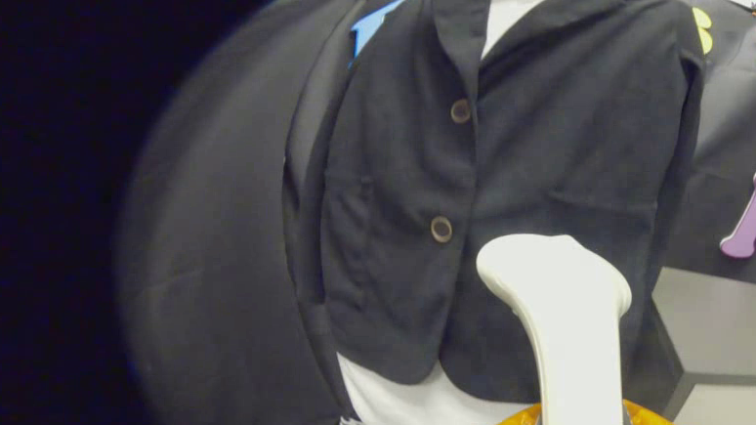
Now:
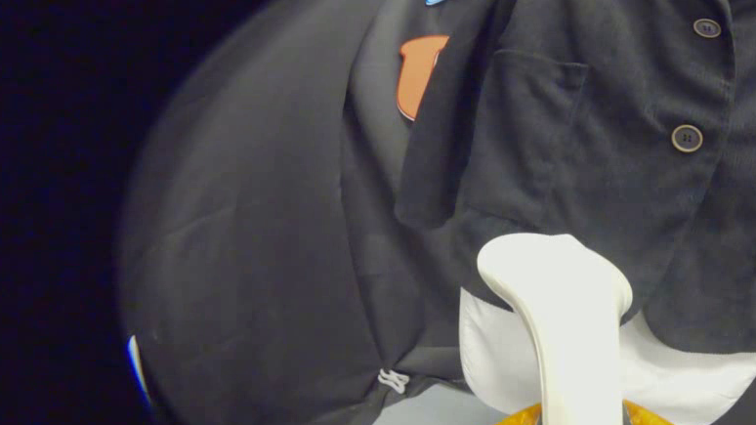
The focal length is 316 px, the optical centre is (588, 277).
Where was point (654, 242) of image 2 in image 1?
[431, 318]
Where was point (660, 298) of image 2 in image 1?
[450, 359]
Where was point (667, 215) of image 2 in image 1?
[436, 292]
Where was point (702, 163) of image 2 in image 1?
[453, 249]
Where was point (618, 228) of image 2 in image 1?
[406, 304]
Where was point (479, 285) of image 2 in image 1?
[338, 345]
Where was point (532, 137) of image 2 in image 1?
[349, 243]
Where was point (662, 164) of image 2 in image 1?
[426, 253]
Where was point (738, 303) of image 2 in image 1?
[520, 357]
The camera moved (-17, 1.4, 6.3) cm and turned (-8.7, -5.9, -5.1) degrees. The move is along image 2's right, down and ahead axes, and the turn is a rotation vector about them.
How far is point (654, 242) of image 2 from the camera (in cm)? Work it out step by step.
Same point in image 1: (431, 318)
Lens distortion: too large to triangulate
Estimated depth ~ 22.5 cm
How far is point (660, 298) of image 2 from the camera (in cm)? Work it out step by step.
Same point in image 1: (450, 359)
Lens distortion: too large to triangulate
Estimated depth ~ 24.2 cm
